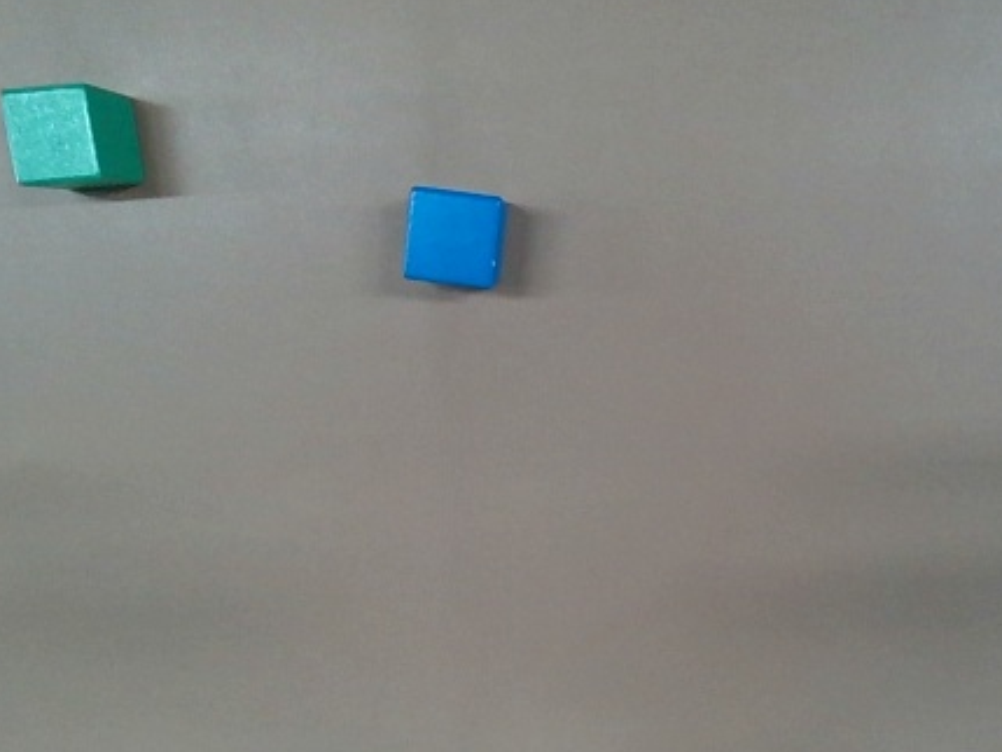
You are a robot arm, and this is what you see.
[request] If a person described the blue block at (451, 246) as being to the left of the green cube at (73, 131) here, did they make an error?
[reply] yes
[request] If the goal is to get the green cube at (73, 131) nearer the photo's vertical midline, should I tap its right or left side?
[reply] left
